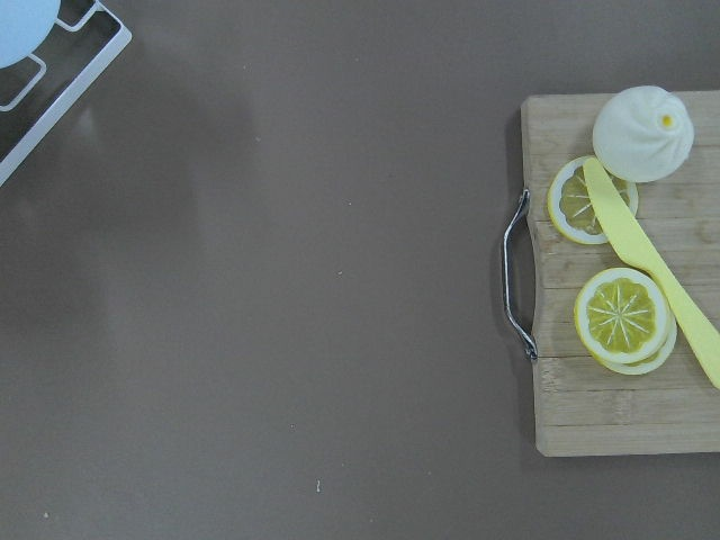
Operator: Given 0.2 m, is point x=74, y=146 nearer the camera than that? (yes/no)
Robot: no
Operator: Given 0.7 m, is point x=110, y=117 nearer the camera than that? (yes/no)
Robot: yes
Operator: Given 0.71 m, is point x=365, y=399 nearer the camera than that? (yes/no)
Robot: yes
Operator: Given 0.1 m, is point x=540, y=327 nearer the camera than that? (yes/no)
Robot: no
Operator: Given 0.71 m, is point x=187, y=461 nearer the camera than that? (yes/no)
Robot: yes
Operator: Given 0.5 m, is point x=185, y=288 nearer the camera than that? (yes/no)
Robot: yes
